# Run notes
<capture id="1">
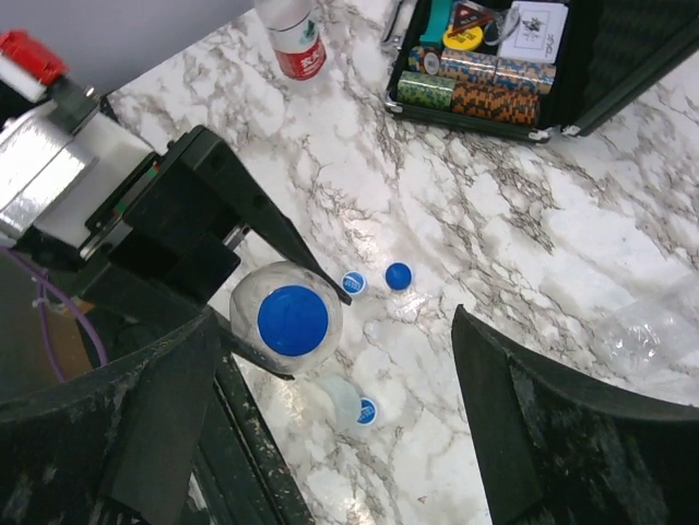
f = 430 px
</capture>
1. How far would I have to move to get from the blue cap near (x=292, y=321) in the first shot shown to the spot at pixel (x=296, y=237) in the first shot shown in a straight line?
3.6 inches.
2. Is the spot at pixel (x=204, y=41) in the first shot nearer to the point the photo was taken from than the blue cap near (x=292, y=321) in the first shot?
No.
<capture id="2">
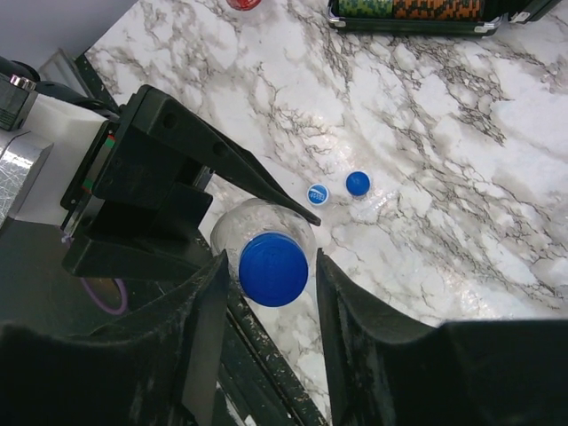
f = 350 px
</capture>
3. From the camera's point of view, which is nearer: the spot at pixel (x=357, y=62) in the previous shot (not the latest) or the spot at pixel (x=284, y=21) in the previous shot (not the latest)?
The spot at pixel (x=284, y=21) in the previous shot (not the latest).
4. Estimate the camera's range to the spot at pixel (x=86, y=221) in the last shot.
7.0 inches.
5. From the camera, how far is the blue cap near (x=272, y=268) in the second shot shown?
5.7 inches.
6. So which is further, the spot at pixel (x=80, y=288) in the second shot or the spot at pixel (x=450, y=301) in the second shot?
The spot at pixel (x=80, y=288) in the second shot.
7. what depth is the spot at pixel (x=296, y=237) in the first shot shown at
10.2 inches.
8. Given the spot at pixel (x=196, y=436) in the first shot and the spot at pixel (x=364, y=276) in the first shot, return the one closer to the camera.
The spot at pixel (x=196, y=436) in the first shot.
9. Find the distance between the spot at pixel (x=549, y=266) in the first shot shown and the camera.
19.1 inches.
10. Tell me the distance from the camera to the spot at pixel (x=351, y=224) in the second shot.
17.7 inches.
